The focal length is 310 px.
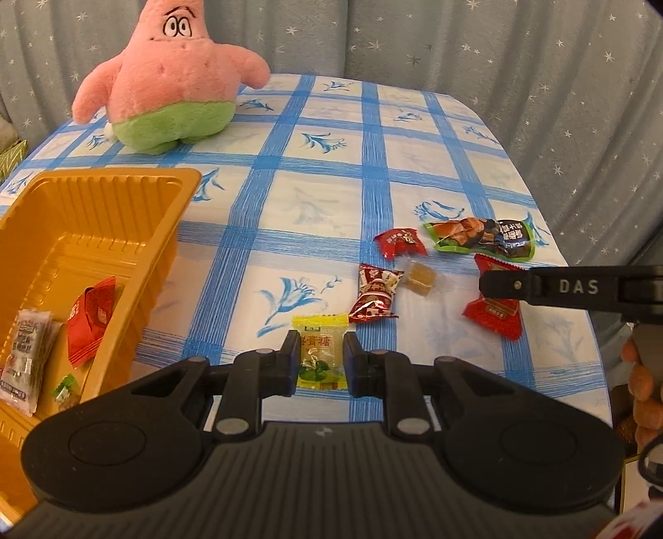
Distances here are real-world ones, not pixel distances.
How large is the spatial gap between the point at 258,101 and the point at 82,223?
317 mm

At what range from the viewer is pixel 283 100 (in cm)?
43.2

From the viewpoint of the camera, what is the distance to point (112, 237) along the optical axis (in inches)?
9.33

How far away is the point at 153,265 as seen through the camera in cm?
15.5

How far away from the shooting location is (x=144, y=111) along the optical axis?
255mm

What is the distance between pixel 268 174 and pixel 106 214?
0.165 metres

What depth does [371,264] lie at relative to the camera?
0.242m

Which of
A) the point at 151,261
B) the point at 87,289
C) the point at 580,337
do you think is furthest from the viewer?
the point at 580,337

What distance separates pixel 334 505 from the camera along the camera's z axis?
0.041 m

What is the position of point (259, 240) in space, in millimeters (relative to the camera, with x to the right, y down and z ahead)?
(-52, -19, 250)

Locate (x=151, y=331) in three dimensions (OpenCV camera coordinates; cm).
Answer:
(-12.3, 4.9, 19.2)

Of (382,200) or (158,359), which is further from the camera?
(382,200)

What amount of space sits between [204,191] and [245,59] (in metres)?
0.183

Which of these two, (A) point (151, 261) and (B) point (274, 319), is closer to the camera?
(A) point (151, 261)

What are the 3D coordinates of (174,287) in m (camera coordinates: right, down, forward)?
(-0.114, 0.019, 0.217)

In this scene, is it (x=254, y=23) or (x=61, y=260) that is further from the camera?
(x=254, y=23)

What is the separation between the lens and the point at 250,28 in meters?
0.501

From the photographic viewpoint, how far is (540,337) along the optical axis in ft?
0.674

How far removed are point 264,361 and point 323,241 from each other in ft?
0.530

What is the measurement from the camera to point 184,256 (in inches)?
9.27

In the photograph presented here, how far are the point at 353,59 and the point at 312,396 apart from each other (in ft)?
2.084

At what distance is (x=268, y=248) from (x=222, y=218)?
0.183ft

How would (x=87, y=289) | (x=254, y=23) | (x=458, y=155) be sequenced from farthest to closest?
(x=254, y=23), (x=458, y=155), (x=87, y=289)
